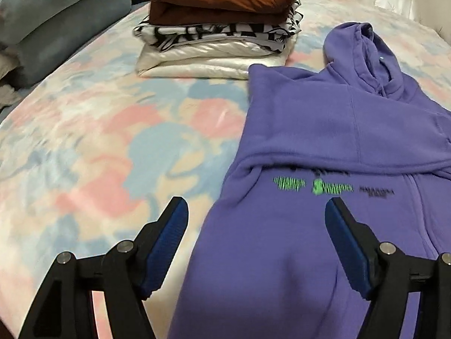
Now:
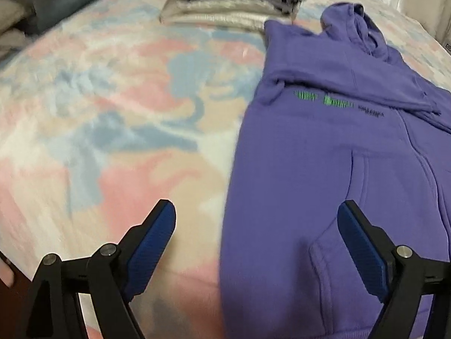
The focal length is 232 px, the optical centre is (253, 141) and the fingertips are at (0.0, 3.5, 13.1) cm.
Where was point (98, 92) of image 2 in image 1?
[61, 184]
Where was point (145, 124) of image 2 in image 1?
[97, 237]
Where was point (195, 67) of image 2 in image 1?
[159, 148]
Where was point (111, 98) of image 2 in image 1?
[71, 195]
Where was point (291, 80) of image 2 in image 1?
[269, 164]
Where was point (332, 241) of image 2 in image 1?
out of view
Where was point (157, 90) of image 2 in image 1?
[114, 185]
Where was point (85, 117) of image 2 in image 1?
[48, 220]
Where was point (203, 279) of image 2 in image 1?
out of view
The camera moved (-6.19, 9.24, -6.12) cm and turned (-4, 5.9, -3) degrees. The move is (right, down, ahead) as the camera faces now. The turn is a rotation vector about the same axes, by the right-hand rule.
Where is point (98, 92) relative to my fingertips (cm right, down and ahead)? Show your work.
Same point in image 1: (61, 184)
Lens distortion: too large to triangulate
Depth ≈ 25.3 cm
Right of the camera ≈ -20.7 cm
Down from the camera ≈ -6.5 cm
From the fingertips = (right, down, depth) - fingertips = (-20.7, -6.5, 25.3) - (0.0, 3.5, 13.1) = (-20.7, -10.0, 12.2) cm
Is that point where the fingertips would close? no
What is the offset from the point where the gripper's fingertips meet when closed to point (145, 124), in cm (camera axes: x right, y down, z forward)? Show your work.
Same point in image 1: (97, 237)
Lens distortion: too large to triangulate
Depth ≈ 23.0 cm
Right of the camera ≈ -11.7 cm
Down from the camera ≈ -1.8 cm
From the fingertips = (right, down, depth) - fingertips = (-11.7, -1.8, 23.0) - (0.0, 3.5, 13.1) = (-11.7, -5.3, 9.9) cm
Is that point where the fingertips would close? no
